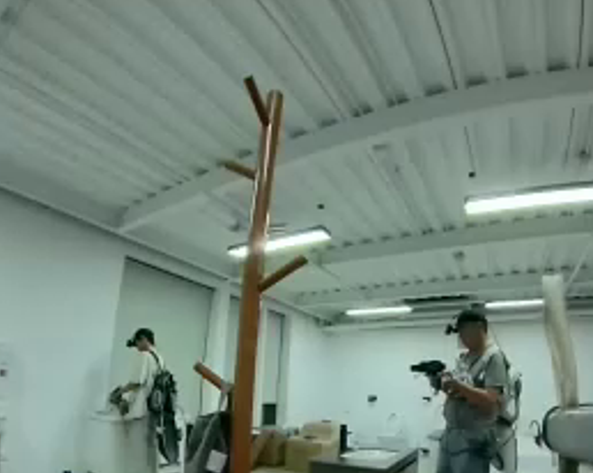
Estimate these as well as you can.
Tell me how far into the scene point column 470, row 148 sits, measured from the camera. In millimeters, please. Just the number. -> 3070
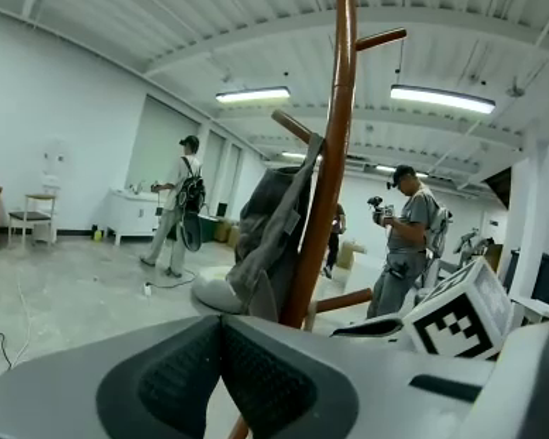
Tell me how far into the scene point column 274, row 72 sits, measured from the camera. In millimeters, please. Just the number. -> 3248
